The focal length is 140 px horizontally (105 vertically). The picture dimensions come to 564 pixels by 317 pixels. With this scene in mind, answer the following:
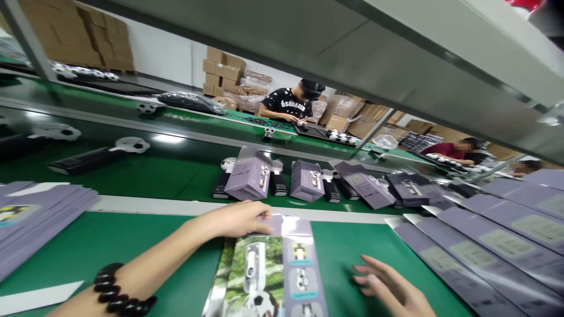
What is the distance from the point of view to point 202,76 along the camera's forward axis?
4.700m

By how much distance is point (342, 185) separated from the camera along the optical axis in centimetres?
51.0

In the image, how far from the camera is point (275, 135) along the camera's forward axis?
122.4cm

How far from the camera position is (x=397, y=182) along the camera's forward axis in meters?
0.623

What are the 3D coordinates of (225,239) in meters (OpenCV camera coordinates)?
(-0.111, 0.202, 0.249)

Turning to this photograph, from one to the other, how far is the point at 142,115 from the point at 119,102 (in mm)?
262

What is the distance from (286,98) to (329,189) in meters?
1.165

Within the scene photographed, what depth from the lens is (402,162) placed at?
1.245 metres

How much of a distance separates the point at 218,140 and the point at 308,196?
1.591 feet

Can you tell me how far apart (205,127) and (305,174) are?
83.2 centimetres

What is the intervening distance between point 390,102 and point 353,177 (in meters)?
0.930

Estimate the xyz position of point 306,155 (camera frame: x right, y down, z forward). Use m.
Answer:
(0.097, -0.002, 0.651)

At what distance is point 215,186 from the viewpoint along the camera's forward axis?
1.114ft

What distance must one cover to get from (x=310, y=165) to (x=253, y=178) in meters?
0.263

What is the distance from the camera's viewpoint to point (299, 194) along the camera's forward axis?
398 millimetres

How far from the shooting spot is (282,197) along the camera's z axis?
1.353ft

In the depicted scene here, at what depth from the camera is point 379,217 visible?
430mm

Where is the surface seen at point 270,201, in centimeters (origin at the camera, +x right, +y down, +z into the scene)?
(-4.7, 18.1, 41.2)
